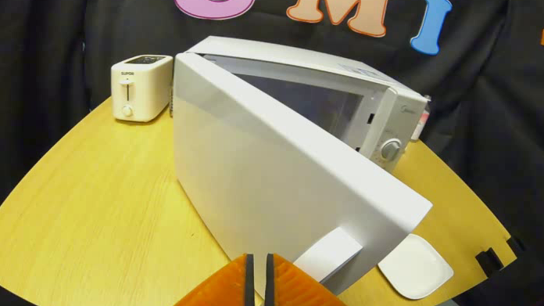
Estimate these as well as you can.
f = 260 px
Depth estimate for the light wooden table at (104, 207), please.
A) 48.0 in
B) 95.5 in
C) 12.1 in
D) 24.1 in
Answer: C
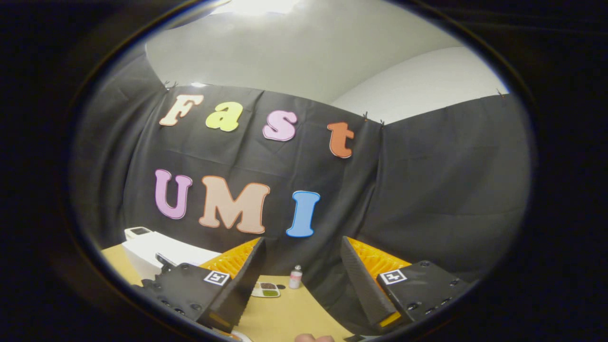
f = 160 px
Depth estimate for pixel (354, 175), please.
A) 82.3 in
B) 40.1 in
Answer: B
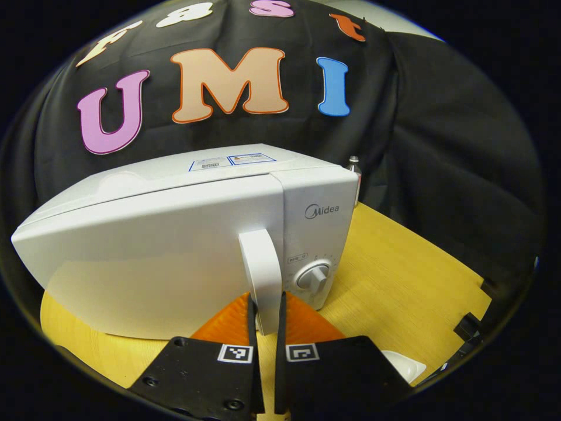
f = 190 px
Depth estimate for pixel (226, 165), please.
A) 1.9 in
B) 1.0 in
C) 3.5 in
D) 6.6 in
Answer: D
